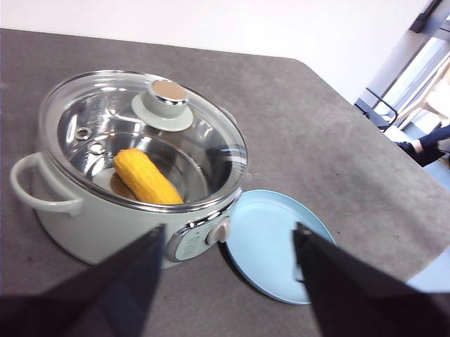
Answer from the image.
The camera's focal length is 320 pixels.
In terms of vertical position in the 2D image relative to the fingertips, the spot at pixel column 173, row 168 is further up.
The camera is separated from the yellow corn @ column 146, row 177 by 15 inches.
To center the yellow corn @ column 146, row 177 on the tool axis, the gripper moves 4 inches to the left and 3 inches down.
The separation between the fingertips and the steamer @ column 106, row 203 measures 8 inches.
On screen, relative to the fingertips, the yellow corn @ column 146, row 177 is higher.
